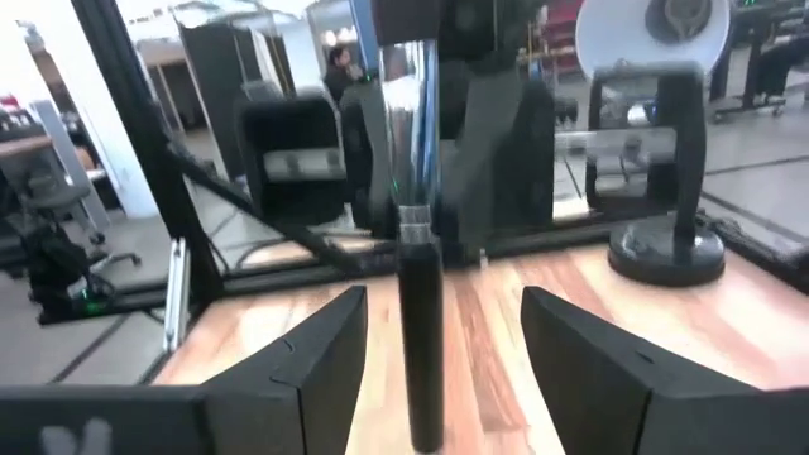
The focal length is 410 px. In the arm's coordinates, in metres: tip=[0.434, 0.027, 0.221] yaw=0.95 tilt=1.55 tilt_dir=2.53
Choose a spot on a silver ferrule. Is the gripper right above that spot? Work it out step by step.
Silver ferrule: at (420, 77)
Where the gripper would land: (445, 299)
Error right in the picture ≈ 0.000 m
Error up in the picture ≈ -0.001 m
Picture right, in the arm's axes = (cos(yaw), sin(yaw)) = (cos(0.95), sin(0.95)) = (0.582, 0.813)
Picture up, in the arm's axes = (-sin(yaw), cos(yaw)) = (-0.813, 0.582)
Move = error right · picture right + error up · picture up = 0.000 · (0.582, 0.813) + (-0.001) · (-0.813, 0.582) = (0.001, -0.001) m
Target = tip + move = (0.434, 0.027) + (0.001, -0.001) = (0.435, 0.026) m
Length of the move = √(0.001² + (-0.001)²) = 0.001 m
Lined up (within 0.02 m)? 0.001 < 0.02, so yes
